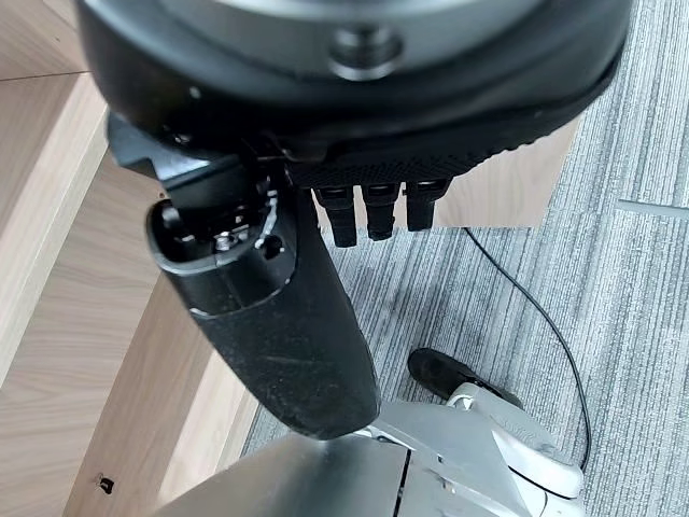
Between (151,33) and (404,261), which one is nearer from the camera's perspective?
(151,33)

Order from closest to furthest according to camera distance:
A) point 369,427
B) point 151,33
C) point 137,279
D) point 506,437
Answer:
point 151,33 → point 369,427 → point 506,437 → point 137,279

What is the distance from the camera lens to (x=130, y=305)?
0.70 m

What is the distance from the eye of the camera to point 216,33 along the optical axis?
39 millimetres

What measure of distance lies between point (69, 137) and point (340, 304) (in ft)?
1.44

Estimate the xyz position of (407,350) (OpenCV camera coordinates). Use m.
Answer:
(0.122, 0.156, 0.619)

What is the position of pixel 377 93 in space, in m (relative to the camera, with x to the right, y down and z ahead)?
(0.004, -0.023, 0.043)

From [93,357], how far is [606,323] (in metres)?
0.93

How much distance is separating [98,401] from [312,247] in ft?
2.78

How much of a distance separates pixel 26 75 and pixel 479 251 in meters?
0.72

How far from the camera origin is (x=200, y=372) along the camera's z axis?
670 mm

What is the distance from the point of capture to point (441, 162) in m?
0.06

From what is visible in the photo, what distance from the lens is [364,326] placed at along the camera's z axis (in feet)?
2.17

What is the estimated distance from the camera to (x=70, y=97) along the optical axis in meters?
0.38

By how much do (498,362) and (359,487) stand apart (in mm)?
518

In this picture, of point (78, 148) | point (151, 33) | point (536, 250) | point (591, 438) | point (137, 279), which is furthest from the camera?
point (137, 279)

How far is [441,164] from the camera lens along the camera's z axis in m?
0.06

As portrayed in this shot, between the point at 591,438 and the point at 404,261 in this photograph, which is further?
the point at 404,261

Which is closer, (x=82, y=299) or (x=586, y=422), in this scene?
(x=586, y=422)

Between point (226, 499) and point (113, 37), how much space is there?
11.5cm

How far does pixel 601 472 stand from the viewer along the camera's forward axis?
0.47 m

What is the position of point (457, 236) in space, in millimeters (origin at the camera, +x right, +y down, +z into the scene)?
(224, -63, 644)

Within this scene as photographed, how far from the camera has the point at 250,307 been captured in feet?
0.23
